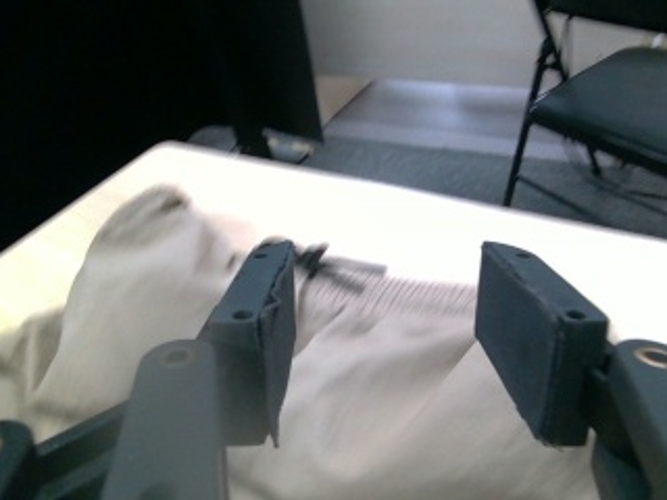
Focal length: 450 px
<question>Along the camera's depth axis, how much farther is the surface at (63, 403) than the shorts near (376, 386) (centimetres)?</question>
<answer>6.6 centimeters</answer>
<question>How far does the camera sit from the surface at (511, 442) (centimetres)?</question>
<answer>22.2 centimeters</answer>
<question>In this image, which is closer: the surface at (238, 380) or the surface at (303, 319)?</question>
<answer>The surface at (238, 380)</answer>
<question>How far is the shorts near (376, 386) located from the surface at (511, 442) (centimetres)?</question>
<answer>8.2 centimeters</answer>
